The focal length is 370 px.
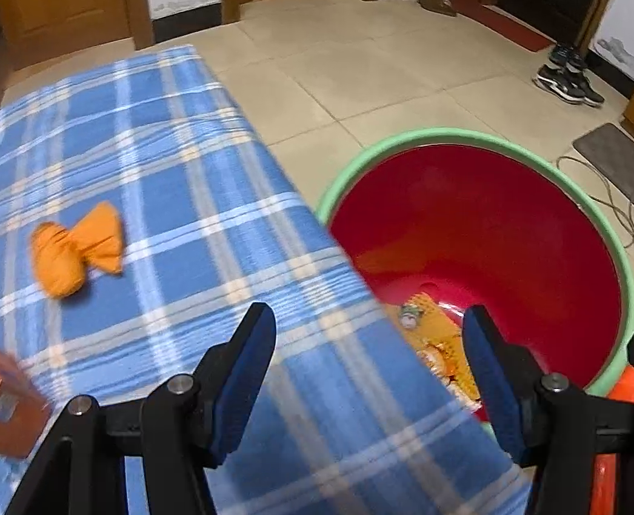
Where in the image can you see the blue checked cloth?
(148,177)

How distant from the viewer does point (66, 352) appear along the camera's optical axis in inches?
6.59

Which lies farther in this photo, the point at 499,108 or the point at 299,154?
the point at 499,108

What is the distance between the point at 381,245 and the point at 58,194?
0.296 meters

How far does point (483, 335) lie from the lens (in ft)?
0.312

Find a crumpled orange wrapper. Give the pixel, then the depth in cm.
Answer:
(75,256), 18.1 cm

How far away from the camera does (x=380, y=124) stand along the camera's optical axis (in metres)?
1.149

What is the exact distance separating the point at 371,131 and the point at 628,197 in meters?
0.999

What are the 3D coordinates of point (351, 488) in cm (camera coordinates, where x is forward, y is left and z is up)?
(14.2, -1.1, -10.3)

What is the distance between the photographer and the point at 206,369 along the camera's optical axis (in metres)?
0.090

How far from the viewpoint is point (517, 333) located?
388 mm

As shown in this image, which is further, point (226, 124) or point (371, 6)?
point (371, 6)

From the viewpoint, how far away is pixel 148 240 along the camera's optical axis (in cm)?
20.9

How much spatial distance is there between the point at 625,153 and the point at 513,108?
0.571 meters

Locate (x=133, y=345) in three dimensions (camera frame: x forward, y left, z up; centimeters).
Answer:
(17.5, 9.6, -4.7)

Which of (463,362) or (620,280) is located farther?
(463,362)

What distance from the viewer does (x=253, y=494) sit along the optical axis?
14.0 centimetres

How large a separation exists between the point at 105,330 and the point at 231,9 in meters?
1.856

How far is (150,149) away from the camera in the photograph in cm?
24.9
